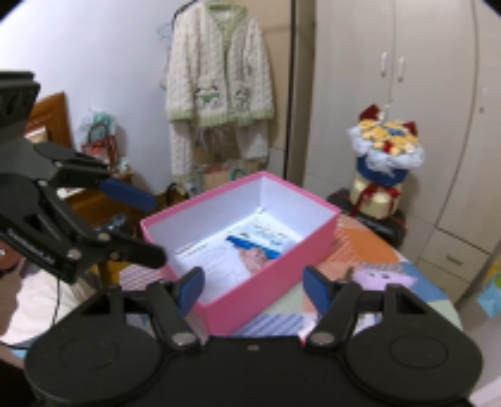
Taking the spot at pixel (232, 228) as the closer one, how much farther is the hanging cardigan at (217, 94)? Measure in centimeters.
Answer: 45.2 centimetres
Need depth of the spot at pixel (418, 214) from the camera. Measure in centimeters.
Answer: 84.8 centimetres
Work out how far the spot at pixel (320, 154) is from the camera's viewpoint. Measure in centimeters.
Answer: 106.3 centimetres
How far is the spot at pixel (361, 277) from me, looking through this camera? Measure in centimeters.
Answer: 36.0 centimetres
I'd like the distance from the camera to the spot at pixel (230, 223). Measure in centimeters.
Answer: 52.5 centimetres
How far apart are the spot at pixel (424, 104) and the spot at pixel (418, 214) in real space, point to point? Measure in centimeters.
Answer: 48.0 centimetres
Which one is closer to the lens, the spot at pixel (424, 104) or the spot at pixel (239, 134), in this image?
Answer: The spot at pixel (424, 104)
